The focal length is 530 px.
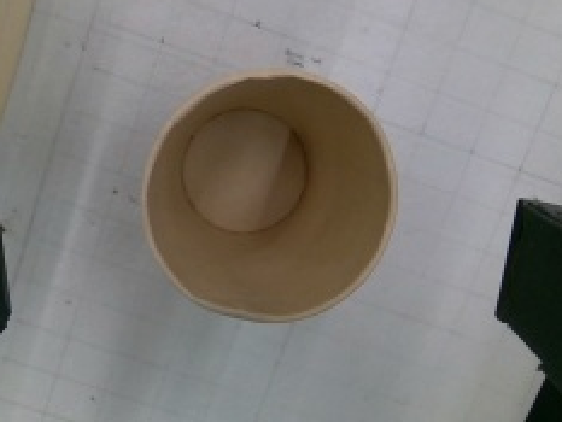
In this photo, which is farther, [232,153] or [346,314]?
[346,314]

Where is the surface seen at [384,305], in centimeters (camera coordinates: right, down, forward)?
(4.5, 4.2, 24.8)

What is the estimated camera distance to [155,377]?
0.774ft

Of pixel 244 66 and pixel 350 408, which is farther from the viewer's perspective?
pixel 350 408

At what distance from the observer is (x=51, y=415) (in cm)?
23.1

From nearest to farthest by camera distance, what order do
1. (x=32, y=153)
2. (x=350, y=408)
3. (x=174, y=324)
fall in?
(x=32, y=153)
(x=174, y=324)
(x=350, y=408)

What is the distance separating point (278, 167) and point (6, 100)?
118 mm

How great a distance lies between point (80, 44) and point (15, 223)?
8.2 cm

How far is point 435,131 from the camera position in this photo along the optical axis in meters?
0.238

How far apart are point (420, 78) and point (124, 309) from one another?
16.4 cm

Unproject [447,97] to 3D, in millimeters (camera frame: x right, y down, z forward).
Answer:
(70, -49, 236)

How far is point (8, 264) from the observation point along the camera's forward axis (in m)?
0.215

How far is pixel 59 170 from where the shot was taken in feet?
0.696

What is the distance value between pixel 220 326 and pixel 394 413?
0.093m

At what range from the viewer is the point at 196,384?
24.0 centimetres

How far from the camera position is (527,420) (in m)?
0.274

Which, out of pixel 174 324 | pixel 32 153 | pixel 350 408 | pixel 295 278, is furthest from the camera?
pixel 350 408

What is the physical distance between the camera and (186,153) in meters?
0.219

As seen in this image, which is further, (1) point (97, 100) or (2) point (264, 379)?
(2) point (264, 379)

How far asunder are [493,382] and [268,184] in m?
0.142

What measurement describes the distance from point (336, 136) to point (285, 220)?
0.056 meters

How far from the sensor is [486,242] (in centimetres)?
25.1

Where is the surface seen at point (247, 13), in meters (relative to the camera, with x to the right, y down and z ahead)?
(-0.014, -0.082, 0.215)
